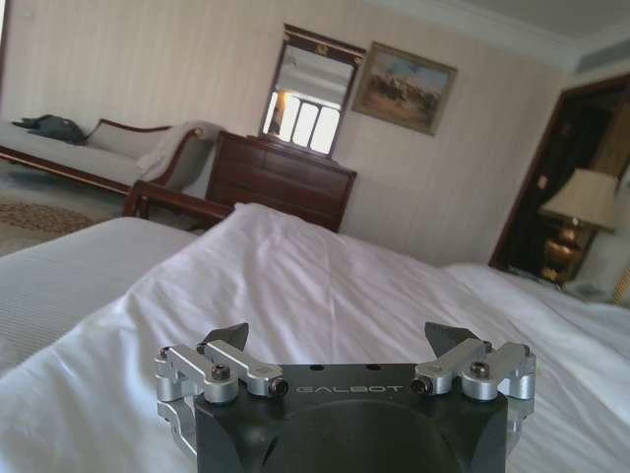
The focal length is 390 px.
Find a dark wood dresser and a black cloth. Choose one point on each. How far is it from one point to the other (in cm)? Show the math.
Dark wood dresser: pixel (254, 169), depth ≈ 319.4 cm
Black cloth: pixel (53, 127), depth ≈ 318.3 cm
Gap in the image plane ≈ 170.4 cm
Depth gap = 319.4 − 318.3 = 1.1 cm
Total distance = √(gap in the image plane² + depth gap²) = √(170.4² + 1.1²) = 170.4 cm
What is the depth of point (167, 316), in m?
0.620
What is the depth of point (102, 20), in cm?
335.5
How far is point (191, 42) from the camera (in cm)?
339.5
